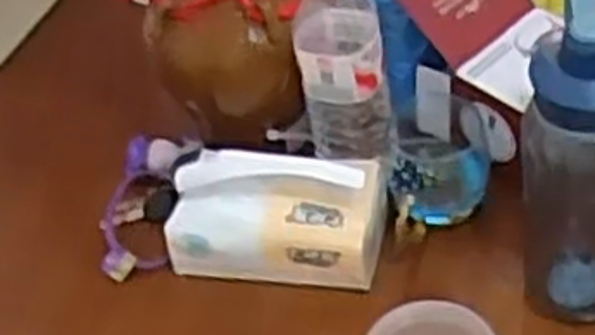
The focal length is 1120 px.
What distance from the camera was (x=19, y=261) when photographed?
37.28 inches

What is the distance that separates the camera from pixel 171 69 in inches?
36.06

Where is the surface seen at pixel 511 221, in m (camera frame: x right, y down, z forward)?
(0.178, 0.045, 0.924)

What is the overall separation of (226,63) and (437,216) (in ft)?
0.708

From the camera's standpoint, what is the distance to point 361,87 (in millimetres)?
878

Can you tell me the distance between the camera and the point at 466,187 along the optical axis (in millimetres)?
904

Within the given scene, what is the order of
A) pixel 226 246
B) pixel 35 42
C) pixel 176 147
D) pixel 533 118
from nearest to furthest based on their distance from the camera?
pixel 533 118, pixel 226 246, pixel 176 147, pixel 35 42

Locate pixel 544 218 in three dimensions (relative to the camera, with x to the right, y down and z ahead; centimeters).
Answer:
(20.2, 4.2, 91.0)

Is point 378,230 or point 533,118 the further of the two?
point 378,230

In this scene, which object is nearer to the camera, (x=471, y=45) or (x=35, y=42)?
(x=471, y=45)

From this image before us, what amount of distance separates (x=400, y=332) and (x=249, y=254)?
19.7 centimetres

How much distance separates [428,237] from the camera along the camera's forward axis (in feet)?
2.992

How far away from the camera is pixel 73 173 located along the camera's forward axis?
3.402 ft

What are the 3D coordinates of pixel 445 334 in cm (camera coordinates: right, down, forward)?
(9.5, 10.6, 72.0)

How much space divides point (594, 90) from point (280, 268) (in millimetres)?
304

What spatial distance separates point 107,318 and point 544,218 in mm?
357

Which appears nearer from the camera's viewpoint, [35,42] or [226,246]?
[226,246]

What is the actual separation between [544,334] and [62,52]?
1.912ft

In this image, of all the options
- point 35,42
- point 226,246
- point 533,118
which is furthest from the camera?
point 35,42

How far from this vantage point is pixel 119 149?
106.8 cm

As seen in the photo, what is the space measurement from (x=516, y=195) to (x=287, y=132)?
0.669ft

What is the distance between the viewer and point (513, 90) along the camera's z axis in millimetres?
892

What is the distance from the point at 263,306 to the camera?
2.968 ft
